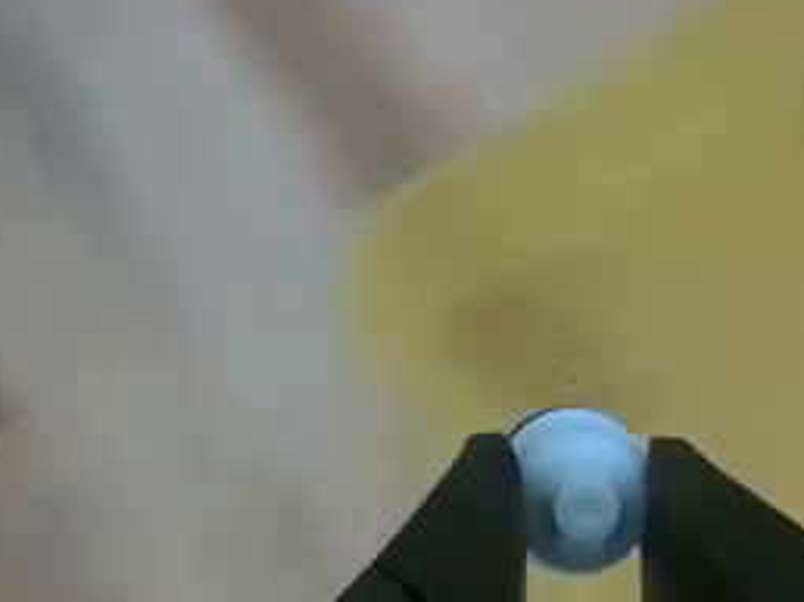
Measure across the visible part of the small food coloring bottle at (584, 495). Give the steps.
Physical span: about 1.7 cm
Opposite edges: (570, 409), (597, 572)
Apparent span = sqrt((597 - 570)^2 + (572 - 409)^2) = 165 px
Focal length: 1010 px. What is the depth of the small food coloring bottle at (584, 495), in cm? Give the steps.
Distance from the camera = focal length * physical span / apparent span = 1010 * 1.7 / 165 = 10.4 cm
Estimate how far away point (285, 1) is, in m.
0.27
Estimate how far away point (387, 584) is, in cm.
7.3
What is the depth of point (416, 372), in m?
0.24
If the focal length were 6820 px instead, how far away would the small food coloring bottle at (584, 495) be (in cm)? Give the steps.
Distance from the camera = focal length * physical span / apparent span = 6820 * 1.7 / 165 = 70.3 cm
